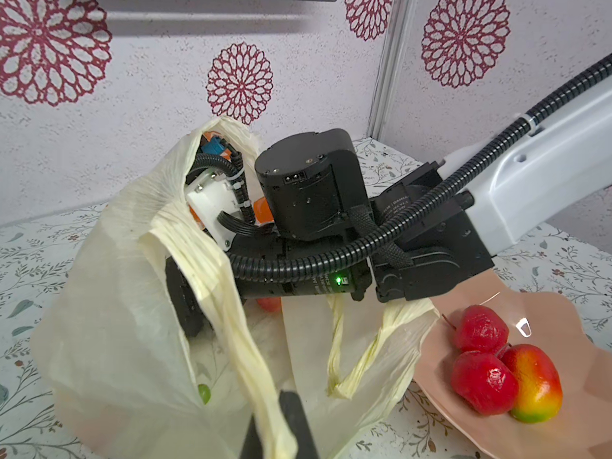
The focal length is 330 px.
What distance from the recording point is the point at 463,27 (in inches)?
30.93

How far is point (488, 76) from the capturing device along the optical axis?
77.7 cm

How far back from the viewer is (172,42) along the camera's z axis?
0.587m

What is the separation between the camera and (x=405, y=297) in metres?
0.226

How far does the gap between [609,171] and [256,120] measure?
2.246 feet

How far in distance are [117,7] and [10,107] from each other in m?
0.226

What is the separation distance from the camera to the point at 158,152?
0.667m

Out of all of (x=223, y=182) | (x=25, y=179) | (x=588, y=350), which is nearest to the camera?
(x=223, y=182)

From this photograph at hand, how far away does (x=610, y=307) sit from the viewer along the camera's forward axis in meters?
0.526

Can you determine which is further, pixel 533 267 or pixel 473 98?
pixel 473 98

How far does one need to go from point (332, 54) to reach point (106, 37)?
1.686 ft

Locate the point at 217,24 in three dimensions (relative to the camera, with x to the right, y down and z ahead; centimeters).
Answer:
(-17.5, -37.4, 62.3)

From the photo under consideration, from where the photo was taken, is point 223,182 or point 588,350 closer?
point 223,182

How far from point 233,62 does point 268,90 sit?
4.30 inches

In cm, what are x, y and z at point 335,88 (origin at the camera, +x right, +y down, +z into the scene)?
(7.3, -35.6, 88.7)

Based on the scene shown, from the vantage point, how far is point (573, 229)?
732 mm

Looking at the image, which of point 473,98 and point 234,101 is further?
point 473,98

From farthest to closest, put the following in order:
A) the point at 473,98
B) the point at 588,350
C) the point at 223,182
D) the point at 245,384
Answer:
the point at 473,98 → the point at 588,350 → the point at 223,182 → the point at 245,384

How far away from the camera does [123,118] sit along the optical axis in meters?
0.593

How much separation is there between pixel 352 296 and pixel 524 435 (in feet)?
0.864

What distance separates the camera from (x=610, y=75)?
19.7 cm

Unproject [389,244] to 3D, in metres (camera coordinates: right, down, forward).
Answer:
(0.050, 0.008, 0.210)

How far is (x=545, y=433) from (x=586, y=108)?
31.0 cm
